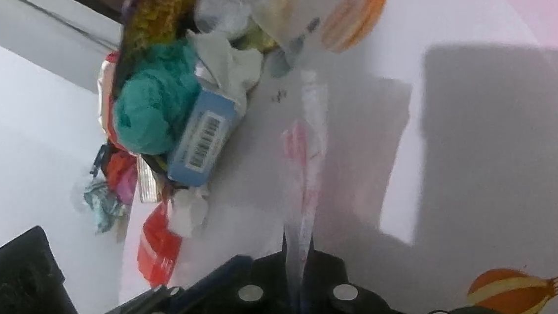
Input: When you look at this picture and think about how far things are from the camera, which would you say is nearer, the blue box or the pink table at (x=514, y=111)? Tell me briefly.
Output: The pink table.
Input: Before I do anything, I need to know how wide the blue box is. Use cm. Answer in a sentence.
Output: I'd estimate 3 cm.
